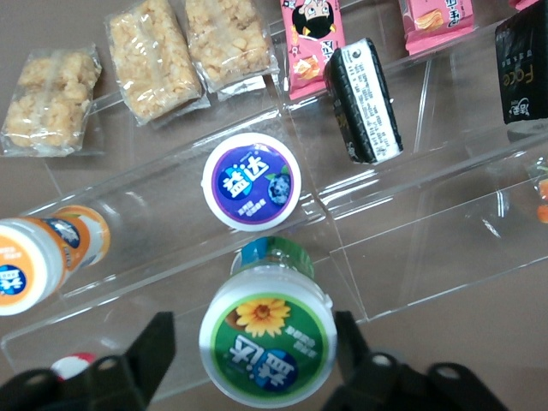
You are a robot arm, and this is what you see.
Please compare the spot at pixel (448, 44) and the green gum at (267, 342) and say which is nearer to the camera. the green gum at (267, 342)
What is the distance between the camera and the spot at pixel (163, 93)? 291 mm
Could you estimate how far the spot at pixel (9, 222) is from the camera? 189 mm
